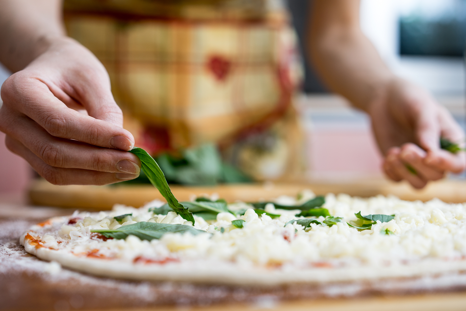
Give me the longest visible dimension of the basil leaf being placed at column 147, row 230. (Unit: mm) Roughly 70 millimetres at its longest.
